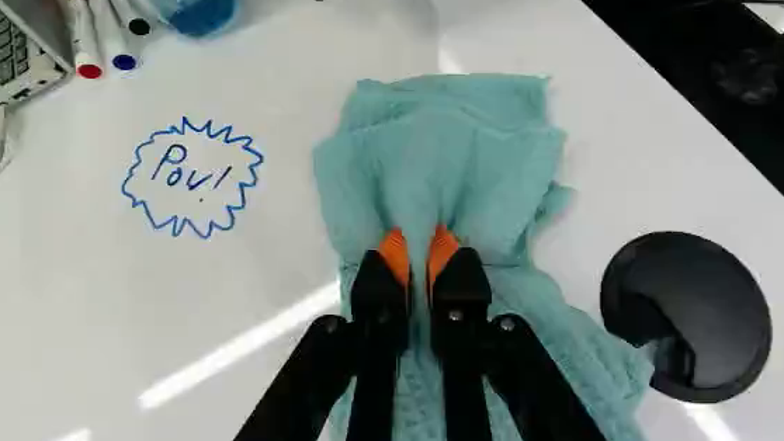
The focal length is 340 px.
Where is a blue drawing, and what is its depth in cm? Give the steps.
Pixel: (191, 174)
Opposite edges: (170, 231), (212, 123)
Size in pixels = sqrt((212 - 170)^2 + (231 - 123)^2) = 116 px
Real size: about 8.5 cm
Distance = focal length * real size / size in pixels = 340 * 8.5 / 116 = 24.9 cm
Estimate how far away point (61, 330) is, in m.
0.220
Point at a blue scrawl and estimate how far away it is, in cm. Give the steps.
Pixel: (174, 221)
Opposite edges: (170, 227), (212, 126)
Size in pixels = sqrt((212 - 170)^2 + (227 - 126)^2) = 109 px
Real size: about 8.0 cm
Distance = focal length * real size / size in pixels = 340 * 8.0 / 109 = 25.0 cm
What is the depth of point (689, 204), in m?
0.203
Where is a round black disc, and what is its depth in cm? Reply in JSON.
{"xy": [677, 294], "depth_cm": 18.7}
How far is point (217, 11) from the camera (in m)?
0.279
